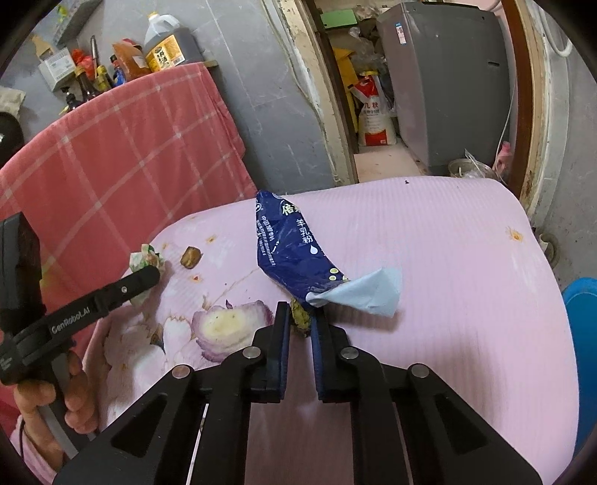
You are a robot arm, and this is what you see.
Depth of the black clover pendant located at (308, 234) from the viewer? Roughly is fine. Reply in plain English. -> I don't see the black clover pendant anywhere in the frame.
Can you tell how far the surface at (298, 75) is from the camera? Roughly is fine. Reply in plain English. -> The camera is 0.45 metres from the surface at (298, 75).
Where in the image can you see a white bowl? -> This photo doesn't show any white bowl.
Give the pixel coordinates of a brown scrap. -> (190, 257)
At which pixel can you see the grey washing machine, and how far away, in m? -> (447, 82), 0.57 metres
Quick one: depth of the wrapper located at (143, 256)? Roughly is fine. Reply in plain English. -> Looks like 0.18 metres.
